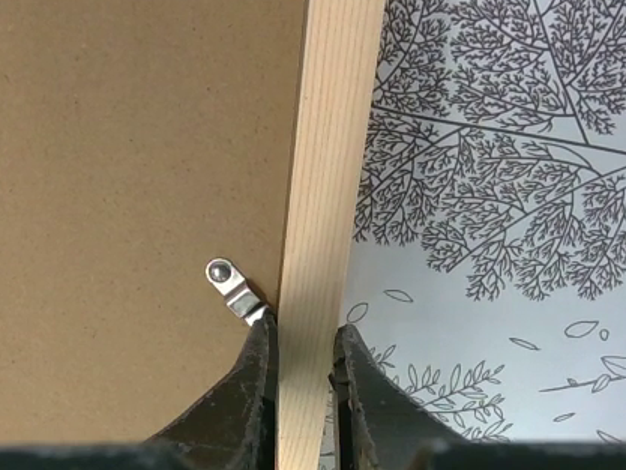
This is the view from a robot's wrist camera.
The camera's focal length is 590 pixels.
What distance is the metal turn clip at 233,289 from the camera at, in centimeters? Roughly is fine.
16cm.
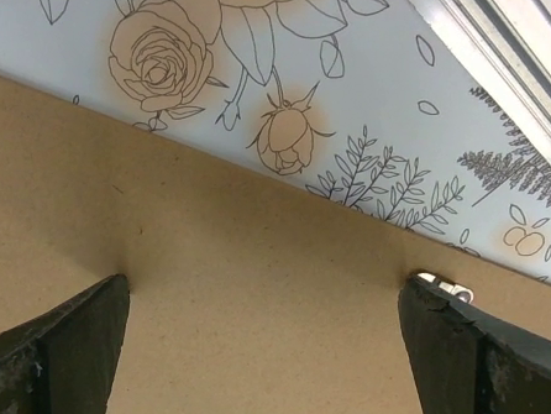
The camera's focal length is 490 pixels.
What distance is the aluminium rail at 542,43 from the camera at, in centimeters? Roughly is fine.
13cm.
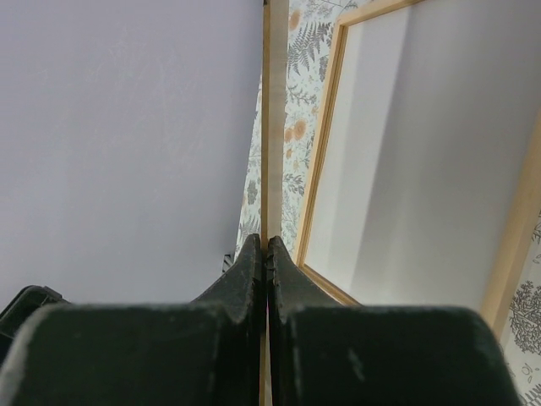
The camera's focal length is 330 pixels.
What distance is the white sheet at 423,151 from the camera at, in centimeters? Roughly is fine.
39cm.
